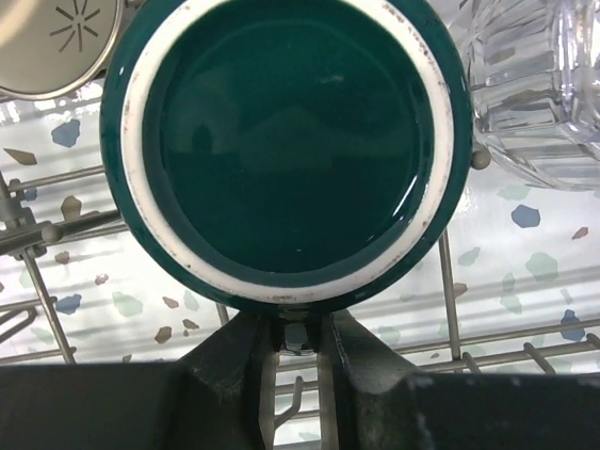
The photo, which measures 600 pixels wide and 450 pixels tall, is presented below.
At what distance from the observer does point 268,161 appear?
0.101m

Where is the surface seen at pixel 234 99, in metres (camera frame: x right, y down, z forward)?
(-0.015, -0.028, 0.096)

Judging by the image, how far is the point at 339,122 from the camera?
0.097m

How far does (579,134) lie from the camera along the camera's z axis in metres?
0.089

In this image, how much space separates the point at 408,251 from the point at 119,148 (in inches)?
2.71

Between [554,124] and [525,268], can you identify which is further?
[525,268]

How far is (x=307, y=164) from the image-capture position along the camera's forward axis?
10.1 centimetres

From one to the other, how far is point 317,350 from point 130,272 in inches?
6.63

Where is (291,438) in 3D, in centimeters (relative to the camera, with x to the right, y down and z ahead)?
(-0.6, 13.9, 26.6)

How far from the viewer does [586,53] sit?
8.5 centimetres

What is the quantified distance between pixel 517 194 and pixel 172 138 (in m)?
0.185

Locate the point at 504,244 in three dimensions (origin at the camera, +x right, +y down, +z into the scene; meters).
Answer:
(0.110, 0.011, 0.223)

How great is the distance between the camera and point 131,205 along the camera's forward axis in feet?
0.312

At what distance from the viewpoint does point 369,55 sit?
92 millimetres

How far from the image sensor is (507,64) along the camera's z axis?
0.108m

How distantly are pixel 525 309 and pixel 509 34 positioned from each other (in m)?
0.174

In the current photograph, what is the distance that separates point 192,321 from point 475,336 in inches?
6.58

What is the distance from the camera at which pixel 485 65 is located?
12.0cm

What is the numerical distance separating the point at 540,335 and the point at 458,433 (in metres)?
0.245

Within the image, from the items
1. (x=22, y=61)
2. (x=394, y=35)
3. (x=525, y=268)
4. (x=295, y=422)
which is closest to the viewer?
(x=394, y=35)

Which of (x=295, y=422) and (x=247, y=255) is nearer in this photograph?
(x=247, y=255)

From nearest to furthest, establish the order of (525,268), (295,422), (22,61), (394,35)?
(394,35), (22,61), (525,268), (295,422)

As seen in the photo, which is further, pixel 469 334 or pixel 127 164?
pixel 469 334
